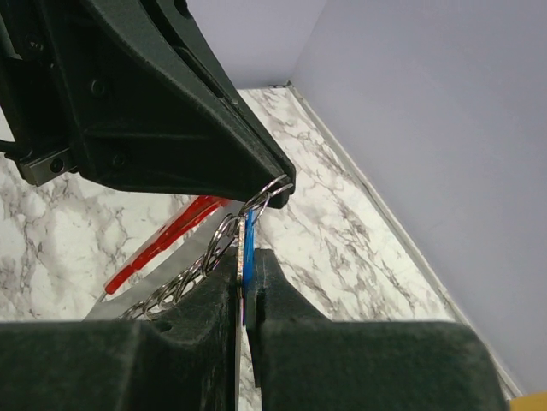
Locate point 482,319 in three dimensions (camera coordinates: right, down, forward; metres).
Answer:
(0.391, 0.214, 0.693)

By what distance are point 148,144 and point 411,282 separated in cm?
66.0

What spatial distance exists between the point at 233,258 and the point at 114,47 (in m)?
0.083

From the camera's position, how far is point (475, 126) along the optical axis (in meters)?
0.632

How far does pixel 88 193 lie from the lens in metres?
0.548

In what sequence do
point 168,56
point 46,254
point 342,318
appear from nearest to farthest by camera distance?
point 168,56 < point 46,254 < point 342,318

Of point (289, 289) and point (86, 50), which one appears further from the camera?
point (86, 50)

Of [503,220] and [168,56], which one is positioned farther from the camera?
[503,220]

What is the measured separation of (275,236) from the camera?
25.16 inches

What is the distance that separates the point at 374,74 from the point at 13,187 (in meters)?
0.674

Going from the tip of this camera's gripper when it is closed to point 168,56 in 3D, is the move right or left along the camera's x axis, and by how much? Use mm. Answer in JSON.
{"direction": "left", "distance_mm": 26}

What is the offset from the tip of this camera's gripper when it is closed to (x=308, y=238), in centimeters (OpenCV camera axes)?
(7.1, 4.0, 51.8)

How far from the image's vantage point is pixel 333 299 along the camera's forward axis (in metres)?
0.610

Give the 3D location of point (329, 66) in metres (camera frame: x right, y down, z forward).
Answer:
(0.129, -0.320, 0.857)

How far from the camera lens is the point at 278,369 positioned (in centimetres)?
3.3

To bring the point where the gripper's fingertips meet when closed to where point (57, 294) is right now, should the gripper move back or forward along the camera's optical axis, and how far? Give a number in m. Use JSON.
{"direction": "forward", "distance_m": 0.306}

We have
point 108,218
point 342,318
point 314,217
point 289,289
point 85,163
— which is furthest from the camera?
point 314,217

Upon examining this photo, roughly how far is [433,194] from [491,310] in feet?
0.767

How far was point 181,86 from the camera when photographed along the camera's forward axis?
4.89 inches

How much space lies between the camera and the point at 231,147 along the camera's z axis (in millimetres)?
133

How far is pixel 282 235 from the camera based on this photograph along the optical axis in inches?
25.45

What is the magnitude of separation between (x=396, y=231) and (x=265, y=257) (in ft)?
2.273

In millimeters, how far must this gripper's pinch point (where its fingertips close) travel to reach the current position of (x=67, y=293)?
409

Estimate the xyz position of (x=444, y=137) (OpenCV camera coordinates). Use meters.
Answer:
(0.313, -0.124, 0.680)

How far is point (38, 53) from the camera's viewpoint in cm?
12.1

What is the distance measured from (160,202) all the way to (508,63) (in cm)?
58.4

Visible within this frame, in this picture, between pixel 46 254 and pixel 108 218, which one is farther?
pixel 108 218
